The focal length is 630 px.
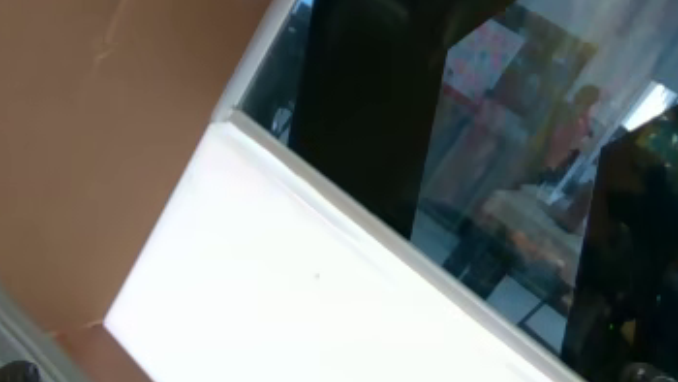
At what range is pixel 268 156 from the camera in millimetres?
820

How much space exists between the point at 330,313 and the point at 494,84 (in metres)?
0.335

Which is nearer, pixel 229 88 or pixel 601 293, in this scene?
pixel 601 293

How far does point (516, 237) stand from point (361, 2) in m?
0.333

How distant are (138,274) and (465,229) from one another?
47.3 cm

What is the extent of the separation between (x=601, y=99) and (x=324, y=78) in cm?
32.4

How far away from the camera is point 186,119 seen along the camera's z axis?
2.591 ft

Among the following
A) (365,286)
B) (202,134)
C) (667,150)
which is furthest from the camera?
(202,134)

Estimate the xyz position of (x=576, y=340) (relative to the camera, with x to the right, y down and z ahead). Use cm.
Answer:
(25.3, 15.9, 67.9)

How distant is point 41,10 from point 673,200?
622 mm

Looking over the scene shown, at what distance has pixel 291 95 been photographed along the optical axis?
81.2 cm

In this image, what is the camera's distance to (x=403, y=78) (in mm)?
744

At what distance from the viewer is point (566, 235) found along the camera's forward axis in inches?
26.65

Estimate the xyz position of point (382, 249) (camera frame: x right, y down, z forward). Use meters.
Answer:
(0.051, 0.069, 0.754)

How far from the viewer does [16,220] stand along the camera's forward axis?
0.666 metres

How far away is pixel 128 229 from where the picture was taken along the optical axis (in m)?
0.835

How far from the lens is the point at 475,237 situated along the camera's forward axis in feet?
2.357

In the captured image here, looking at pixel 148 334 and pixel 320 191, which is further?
pixel 148 334

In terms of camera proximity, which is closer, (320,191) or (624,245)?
(624,245)

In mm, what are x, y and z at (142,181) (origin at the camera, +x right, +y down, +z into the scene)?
(-250, -13, 794)

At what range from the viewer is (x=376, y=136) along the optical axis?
764 millimetres

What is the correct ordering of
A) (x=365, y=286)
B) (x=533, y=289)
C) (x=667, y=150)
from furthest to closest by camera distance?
(x=365, y=286) > (x=533, y=289) > (x=667, y=150)

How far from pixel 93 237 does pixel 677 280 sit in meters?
0.665
